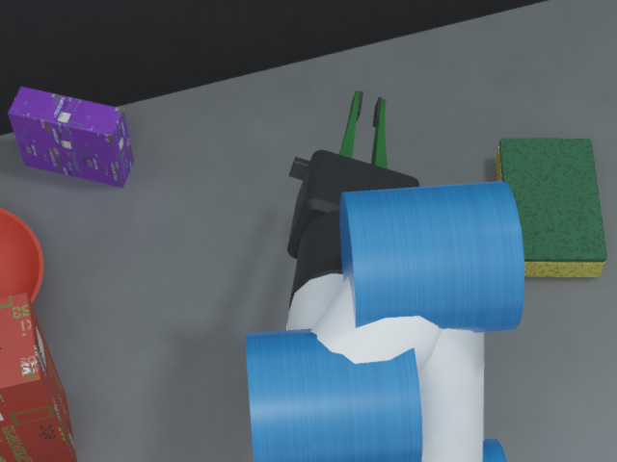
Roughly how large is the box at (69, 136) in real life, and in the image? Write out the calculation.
Real size ≈ 9.7 cm
Edge pixels: (10, 123), (132, 150)
Apparent size = √((132 - 10)² + (150 - 123)²) = 125 px
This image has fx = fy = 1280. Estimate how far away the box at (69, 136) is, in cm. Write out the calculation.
Depth = focal length × real size / apparent size = 1280 × 9.7 / 125 = 99.3 cm
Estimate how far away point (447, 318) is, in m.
0.640
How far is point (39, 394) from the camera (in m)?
0.789
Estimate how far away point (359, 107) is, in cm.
88.7
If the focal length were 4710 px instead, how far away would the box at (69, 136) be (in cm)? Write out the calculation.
Depth = focal length × real size / apparent size = 4710 × 9.7 / 125 = 365.5 cm
